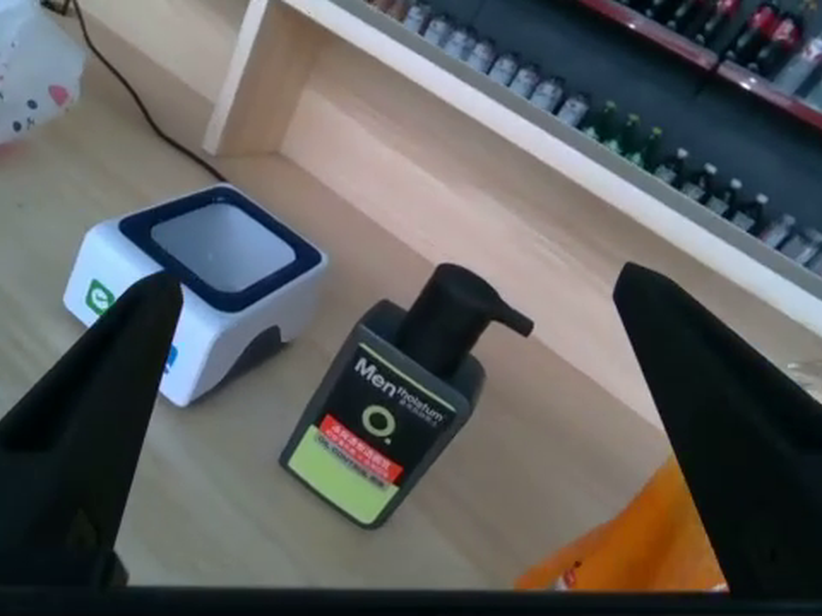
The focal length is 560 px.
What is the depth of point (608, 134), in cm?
177.7
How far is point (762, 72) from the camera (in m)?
1.571
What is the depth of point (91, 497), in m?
0.077
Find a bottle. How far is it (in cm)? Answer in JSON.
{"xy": [387, 411], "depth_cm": 24.3}
